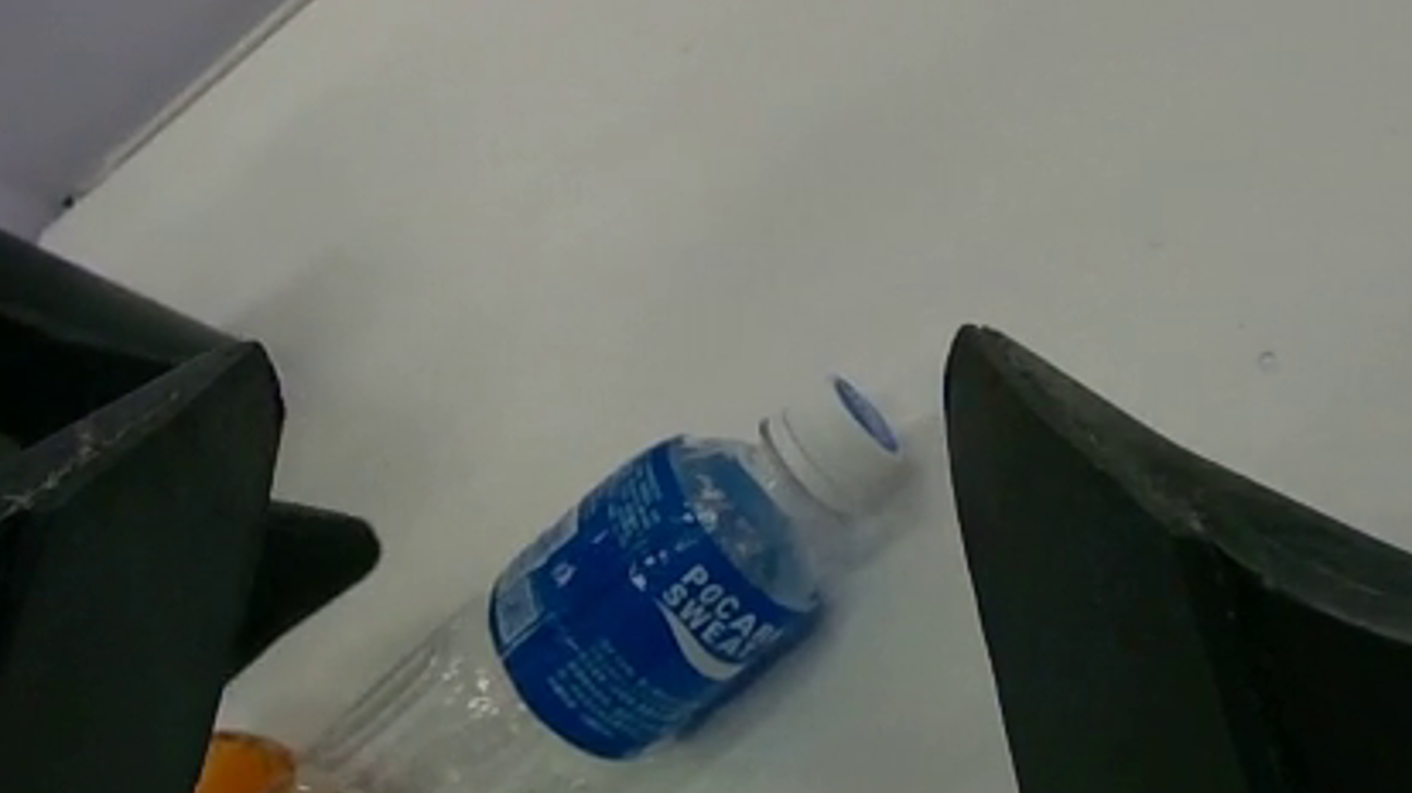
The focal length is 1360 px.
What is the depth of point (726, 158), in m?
0.480
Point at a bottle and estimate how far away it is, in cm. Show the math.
Position in the image: (692, 565)
Edge pixels: (506, 570), (657, 746)
Apparent size = √((657 - 506)² + (746 - 570)²) = 232 px
Actual size ≈ 6.1 cm
Distance = focal length · actual size / apparent size = 1360 · 6.1 / 232 = 35.8 cm
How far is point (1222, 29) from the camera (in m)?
0.358
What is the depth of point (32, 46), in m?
0.925
